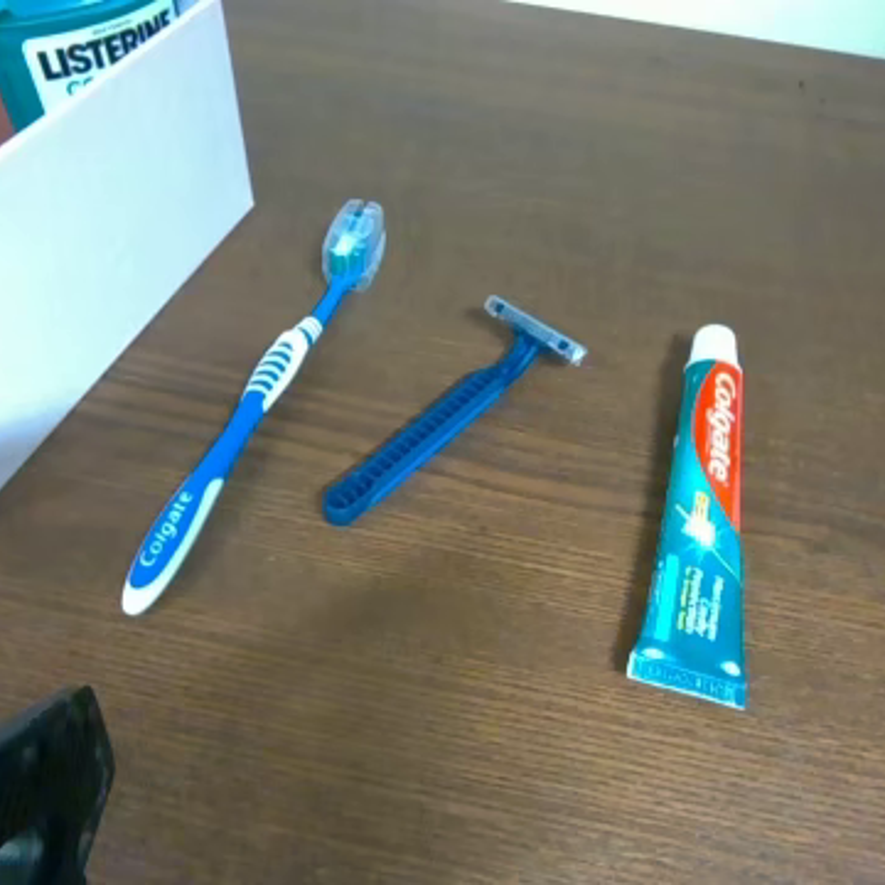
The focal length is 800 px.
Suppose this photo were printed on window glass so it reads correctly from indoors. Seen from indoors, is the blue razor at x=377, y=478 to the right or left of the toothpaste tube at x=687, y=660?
left
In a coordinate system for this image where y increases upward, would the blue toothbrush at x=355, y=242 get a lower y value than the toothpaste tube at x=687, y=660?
no
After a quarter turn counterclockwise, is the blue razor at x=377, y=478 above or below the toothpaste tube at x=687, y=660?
below
